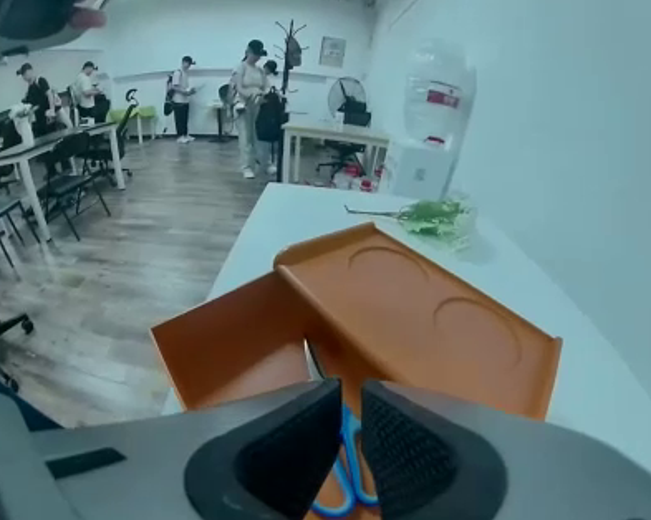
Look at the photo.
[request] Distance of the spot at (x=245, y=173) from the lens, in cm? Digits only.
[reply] 299.3
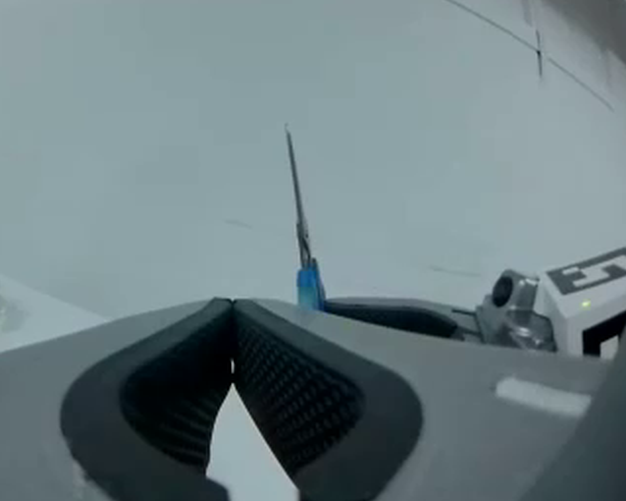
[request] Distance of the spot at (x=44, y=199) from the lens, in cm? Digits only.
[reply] 68.9
